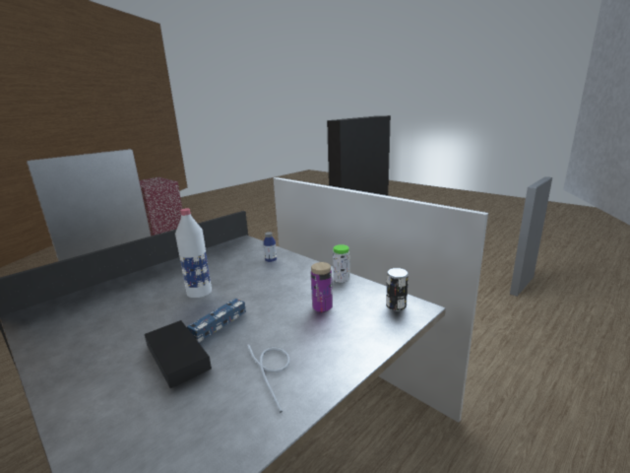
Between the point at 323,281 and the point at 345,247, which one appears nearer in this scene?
the point at 323,281

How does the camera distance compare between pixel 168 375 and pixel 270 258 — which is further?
pixel 270 258

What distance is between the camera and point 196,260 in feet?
4.013

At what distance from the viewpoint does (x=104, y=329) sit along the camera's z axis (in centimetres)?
110.5

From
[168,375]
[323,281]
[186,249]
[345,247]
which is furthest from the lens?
[345,247]

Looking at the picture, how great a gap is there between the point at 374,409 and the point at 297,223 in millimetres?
959

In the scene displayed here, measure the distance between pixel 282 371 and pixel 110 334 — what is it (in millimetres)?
565

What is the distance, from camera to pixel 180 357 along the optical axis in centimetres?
90.4

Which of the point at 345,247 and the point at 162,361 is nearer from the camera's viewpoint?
the point at 162,361

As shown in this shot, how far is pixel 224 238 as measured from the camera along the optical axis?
177.2 centimetres

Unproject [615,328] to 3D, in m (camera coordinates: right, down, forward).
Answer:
(1.729, 0.529, 2.055)

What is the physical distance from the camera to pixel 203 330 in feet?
3.377

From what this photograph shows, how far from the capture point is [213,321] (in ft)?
3.459

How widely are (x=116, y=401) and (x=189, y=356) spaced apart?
7.07 inches

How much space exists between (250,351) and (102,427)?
1.175 ft

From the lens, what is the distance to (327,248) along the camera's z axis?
1.784 meters

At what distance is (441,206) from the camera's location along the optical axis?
129.7 centimetres

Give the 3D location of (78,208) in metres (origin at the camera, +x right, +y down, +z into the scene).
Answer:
(-1.356, -0.161, 2.049)

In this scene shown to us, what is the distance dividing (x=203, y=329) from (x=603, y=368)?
76.28 inches

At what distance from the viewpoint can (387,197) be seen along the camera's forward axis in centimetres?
144.8

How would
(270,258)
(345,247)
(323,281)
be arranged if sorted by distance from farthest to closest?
(270,258) → (345,247) → (323,281)

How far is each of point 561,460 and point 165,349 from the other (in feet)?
4.824

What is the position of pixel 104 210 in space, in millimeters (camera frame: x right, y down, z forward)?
(-1263, -157, 2149)
